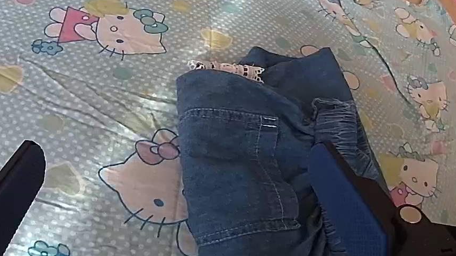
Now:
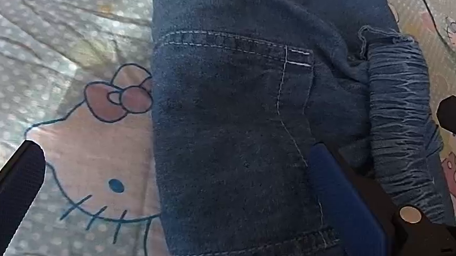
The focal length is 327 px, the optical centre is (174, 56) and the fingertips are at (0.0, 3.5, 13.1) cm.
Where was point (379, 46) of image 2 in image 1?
[324, 111]
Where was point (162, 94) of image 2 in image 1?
[186, 146]
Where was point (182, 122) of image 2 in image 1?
[199, 162]
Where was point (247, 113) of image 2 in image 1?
[236, 156]
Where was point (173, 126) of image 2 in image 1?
[194, 163]
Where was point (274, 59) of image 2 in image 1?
[253, 124]
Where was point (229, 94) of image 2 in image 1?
[225, 145]
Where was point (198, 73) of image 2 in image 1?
[208, 133]
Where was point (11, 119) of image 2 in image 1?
[88, 163]
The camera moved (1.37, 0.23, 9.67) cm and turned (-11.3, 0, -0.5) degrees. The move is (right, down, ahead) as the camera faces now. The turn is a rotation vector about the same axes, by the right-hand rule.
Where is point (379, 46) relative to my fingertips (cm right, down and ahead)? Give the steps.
In image 1: (324, 111)
Lens distortion: too large to triangulate
Estimated depth: about 13.7 cm
Right of the camera: about 10.0 cm
Down from the camera: about -0.5 cm
Offset = (right, down, depth) - fingertips = (10.0, -0.5, 13.7) - (0.0, 3.5, 13.1) = (10.0, -4.0, 0.6) cm
Is that point where the fingertips would close? no
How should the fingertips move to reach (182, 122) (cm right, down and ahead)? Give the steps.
In image 1: (199, 162)
Lens distortion: too large to triangulate
Estimated depth: about 12.5 cm
Right of the camera = (x - centre x) * depth / focal length = (182 - 174) * 12.5 / 327 = 0.3 cm
Down from the camera = (y - centre y) * depth / focal length = (122 - 56) * 12.5 / 327 = 2.5 cm
Offset = (right, down, depth) - fingertips = (0.3, 2.5, 12.5) - (0.0, 3.5, 13.1) = (0.3, -1.0, -0.6) cm
Is that point where the fingertips would close? maybe
